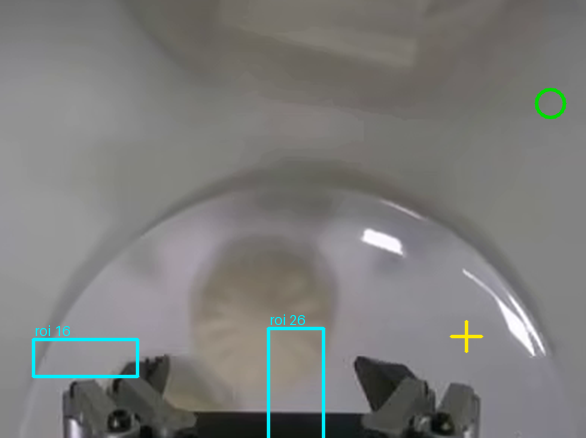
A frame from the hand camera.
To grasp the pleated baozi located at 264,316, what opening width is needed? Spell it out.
eighty-five millimetres
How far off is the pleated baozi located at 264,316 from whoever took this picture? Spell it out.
two hundred ninety-five millimetres
